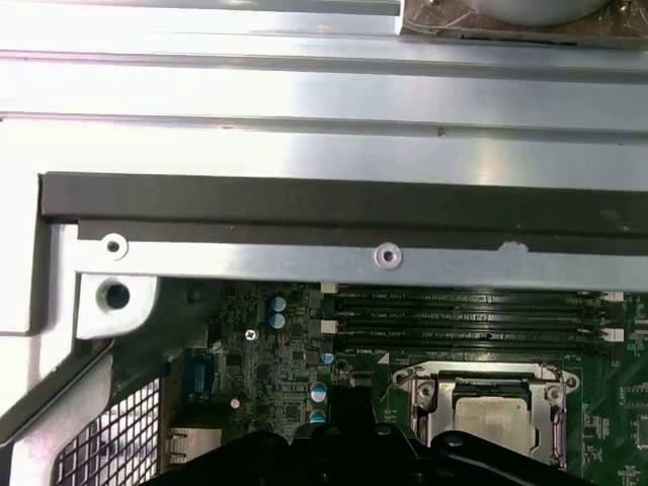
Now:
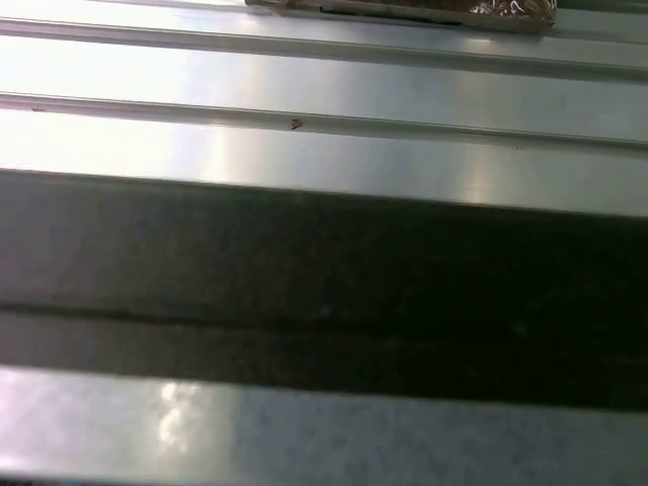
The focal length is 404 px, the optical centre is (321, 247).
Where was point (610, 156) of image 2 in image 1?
out of view
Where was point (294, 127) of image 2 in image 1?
[439, 134]
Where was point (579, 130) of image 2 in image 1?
out of view
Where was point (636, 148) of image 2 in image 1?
out of view
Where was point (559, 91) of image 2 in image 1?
out of view
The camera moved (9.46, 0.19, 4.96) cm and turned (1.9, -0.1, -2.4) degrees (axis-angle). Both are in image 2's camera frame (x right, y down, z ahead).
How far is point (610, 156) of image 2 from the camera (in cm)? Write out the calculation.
In image 1: out of view, so can't triangulate
Depth ≈ 20.6 cm
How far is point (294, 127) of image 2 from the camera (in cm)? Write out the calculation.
In image 1: (439, 134)
Lens distortion: small
Without the rotation = (439, 134) rotated by (-1.9, 0.1, 2.4) degrees = (443, 153)
Parallax in x = 443 - 294 = 149 px
Pixels from centre = 443 - 321 = 122 px
Depth = (focal length * move right - pixels from centre * move ahead) / parallax = (404 * 9.46 - 122 * 4.96) / 149 = (3821.84 - 605.12) / 149 = 3216.72 / 149 = 21.6 cm
